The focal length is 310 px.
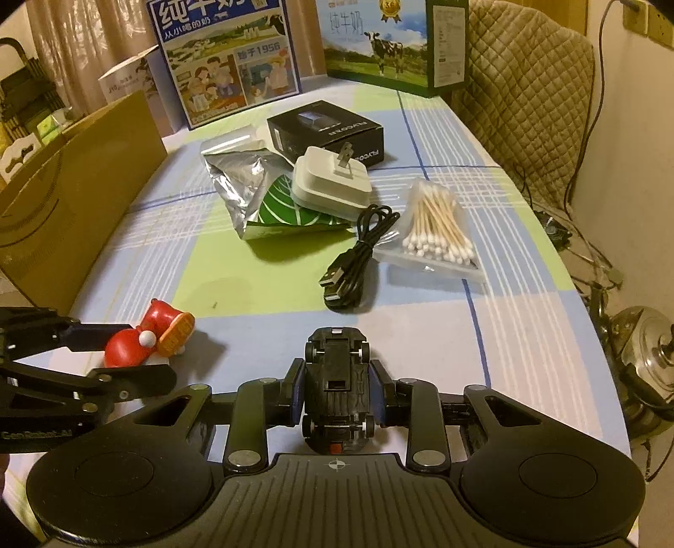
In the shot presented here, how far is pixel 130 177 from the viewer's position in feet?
1.13

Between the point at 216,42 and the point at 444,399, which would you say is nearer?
the point at 444,399

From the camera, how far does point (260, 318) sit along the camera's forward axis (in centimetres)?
21.1

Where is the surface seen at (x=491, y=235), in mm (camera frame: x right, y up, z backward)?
(126, 45, -232)

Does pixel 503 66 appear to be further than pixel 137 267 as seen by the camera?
Yes

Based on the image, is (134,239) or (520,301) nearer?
(520,301)

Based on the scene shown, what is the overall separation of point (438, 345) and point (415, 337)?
0.051 ft

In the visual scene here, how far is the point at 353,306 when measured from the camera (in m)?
0.21

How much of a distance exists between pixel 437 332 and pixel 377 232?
0.08 m

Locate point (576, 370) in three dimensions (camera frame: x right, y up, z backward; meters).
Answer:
(0.150, -0.050, -0.151)

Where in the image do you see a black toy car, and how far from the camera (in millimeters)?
(337,380), 129 millimeters

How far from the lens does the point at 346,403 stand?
0.12 meters

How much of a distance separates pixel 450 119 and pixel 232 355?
1.344 feet

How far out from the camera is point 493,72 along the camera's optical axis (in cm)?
49.2

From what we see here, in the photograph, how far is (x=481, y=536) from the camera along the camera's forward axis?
0.04 m

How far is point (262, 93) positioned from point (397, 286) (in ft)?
1.60

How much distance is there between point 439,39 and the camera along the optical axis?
36.0 centimetres

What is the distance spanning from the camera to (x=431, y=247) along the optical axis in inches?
7.95
